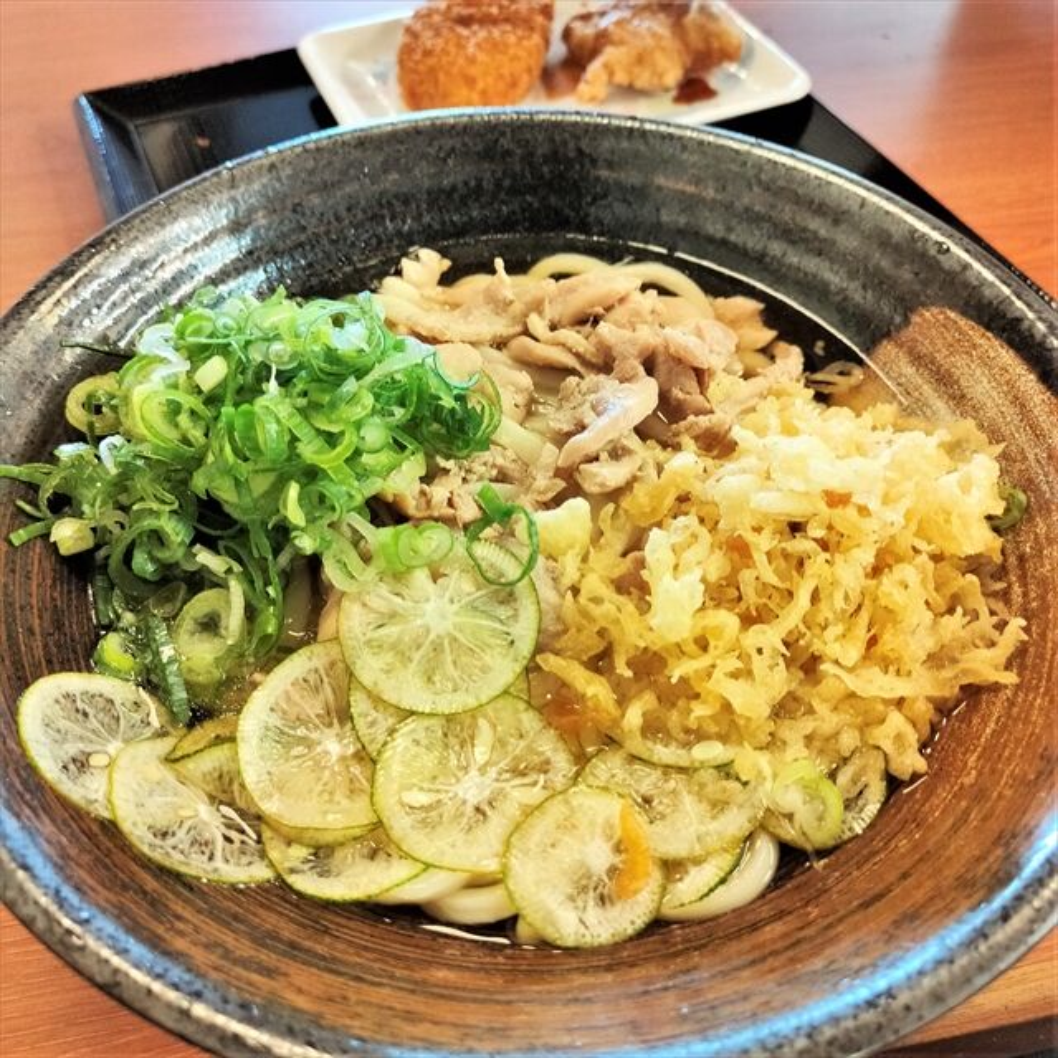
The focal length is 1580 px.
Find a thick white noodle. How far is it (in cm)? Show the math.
Pixel: (734, 885)
Endpoints: (667, 921), (777, 850)
Size in the image = sqrt((777 - 667)^2 + (921 - 850)^2) = 131 px
Actual size: about 2.5 cm
Depth = focal length * actual size / size in the image = 1580 * 2.5 / 131 = 30.2 cm
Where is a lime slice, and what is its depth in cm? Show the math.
Pixel: (467, 781)
Endpoints: (386, 827), (556, 733)
Size in the image = sqrt((556 - 386)^2 + (827 - 733)^2) = 194 px
Actual size: about 3.7 cm
Depth = focal length * actual size / size in the image = 1580 * 3.7 / 194 = 30.1 cm
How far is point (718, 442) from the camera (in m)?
0.362
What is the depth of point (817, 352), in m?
0.391
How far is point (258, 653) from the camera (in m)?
0.327
